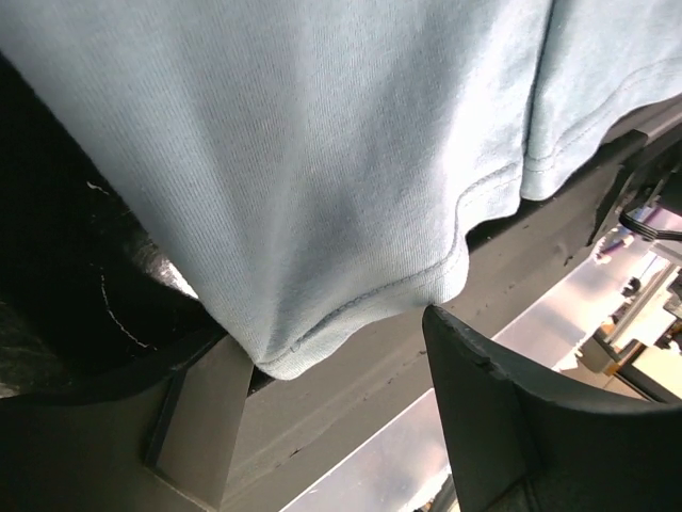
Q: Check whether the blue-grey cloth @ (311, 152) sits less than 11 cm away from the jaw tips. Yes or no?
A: yes
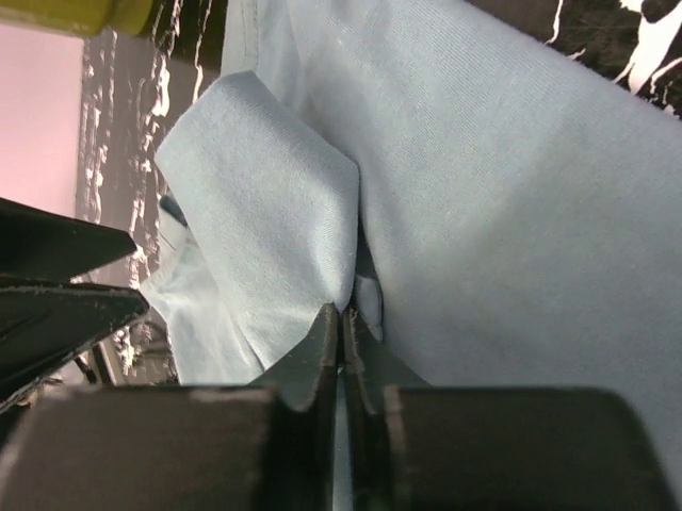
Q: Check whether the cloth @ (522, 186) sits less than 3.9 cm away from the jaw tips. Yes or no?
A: no
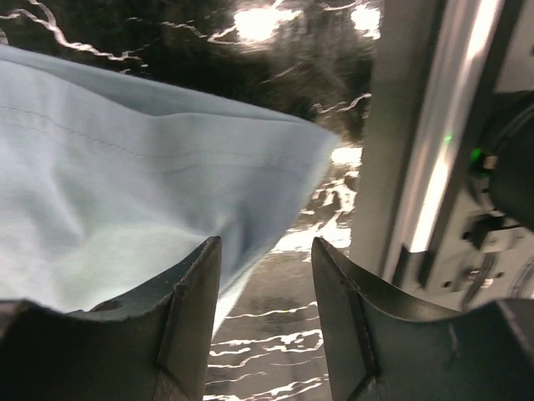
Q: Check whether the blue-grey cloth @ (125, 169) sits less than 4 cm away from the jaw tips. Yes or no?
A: no
